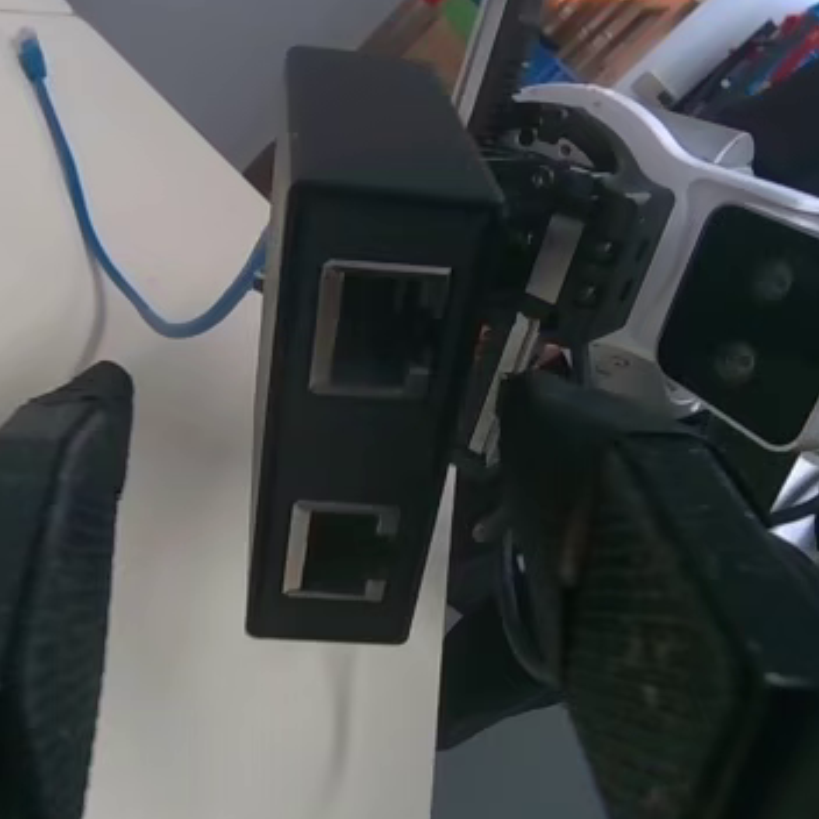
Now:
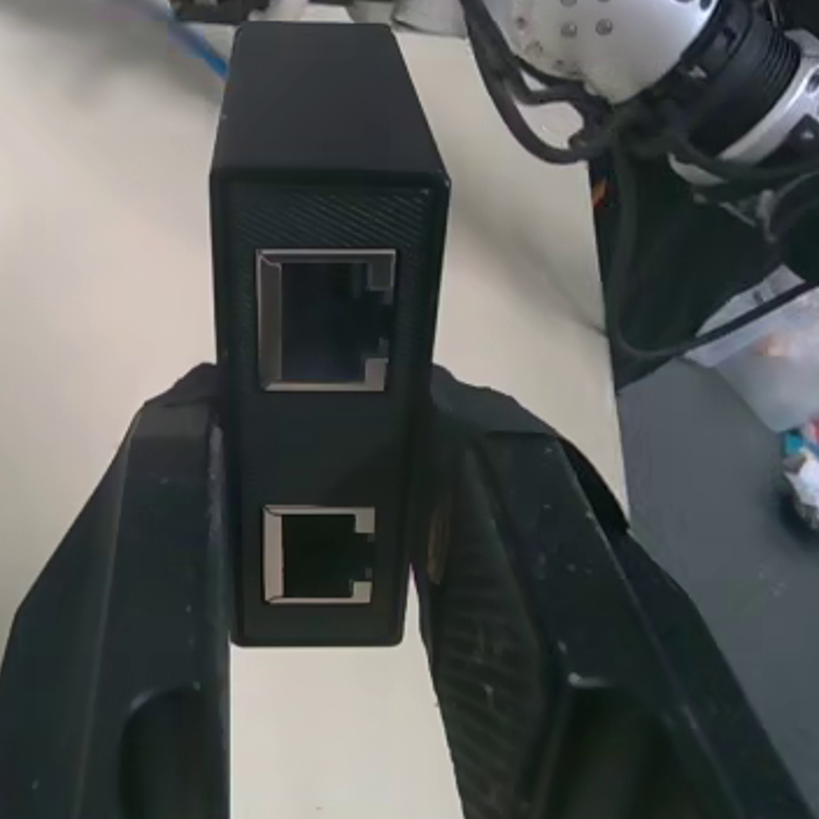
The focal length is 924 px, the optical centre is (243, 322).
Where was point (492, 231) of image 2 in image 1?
hidden
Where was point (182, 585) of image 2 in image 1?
on the gripper
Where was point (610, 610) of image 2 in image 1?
on the gripper
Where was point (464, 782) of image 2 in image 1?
on the gripper
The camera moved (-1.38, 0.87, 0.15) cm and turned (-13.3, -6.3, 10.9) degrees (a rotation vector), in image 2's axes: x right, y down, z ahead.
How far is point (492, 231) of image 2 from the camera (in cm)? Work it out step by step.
Same point in image 1: hidden, so can't triangulate
Estimated depth ≈ 44.8 cm
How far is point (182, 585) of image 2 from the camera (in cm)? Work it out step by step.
Same point in image 1: it moves with the camera, so can't triangulate
Estimated depth ≈ 6.4 cm
